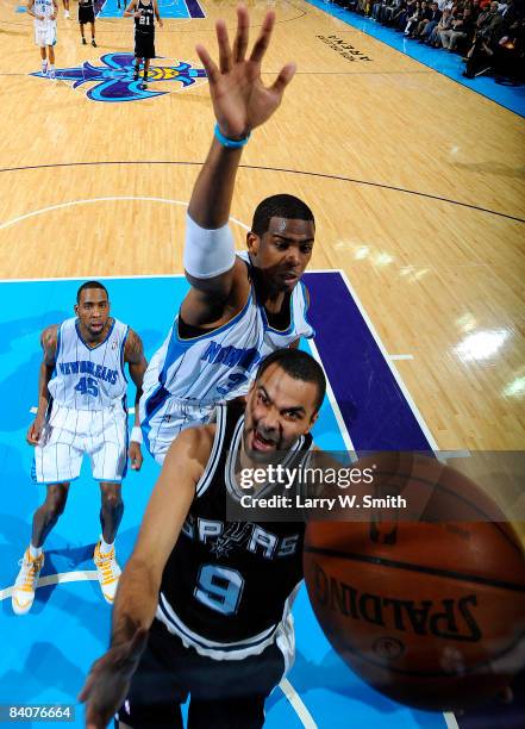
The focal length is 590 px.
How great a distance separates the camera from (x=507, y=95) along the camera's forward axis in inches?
508

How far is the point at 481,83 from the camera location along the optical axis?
13789 mm

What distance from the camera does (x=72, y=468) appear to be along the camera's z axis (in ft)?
10.4

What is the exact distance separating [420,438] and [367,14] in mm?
22107

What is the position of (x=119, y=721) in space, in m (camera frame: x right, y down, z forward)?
(-0.52, 1.30, 2.13)

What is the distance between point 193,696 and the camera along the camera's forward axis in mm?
2166

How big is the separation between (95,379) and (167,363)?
949 mm

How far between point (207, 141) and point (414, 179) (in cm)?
338

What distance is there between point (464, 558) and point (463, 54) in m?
17.8

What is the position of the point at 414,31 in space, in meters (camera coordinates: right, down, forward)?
(4.68, -10.22, 18.00)

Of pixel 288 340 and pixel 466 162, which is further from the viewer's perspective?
pixel 466 162

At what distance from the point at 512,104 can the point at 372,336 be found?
9.59 metres

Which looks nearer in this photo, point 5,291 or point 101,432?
point 101,432

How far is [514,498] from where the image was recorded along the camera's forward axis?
3.91m

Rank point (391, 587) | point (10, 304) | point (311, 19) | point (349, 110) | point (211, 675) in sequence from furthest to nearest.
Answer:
point (311, 19)
point (349, 110)
point (10, 304)
point (211, 675)
point (391, 587)

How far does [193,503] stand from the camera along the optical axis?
1917mm

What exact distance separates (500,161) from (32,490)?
8.84 metres

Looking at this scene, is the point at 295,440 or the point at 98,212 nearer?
the point at 295,440

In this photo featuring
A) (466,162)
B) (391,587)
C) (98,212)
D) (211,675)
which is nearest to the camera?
(391,587)

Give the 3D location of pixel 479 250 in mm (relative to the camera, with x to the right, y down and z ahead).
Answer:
(2574, -1351, 6961)

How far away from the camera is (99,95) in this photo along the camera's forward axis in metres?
11.5

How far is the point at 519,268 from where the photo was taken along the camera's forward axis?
6.63 m

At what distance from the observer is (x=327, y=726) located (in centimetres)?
271
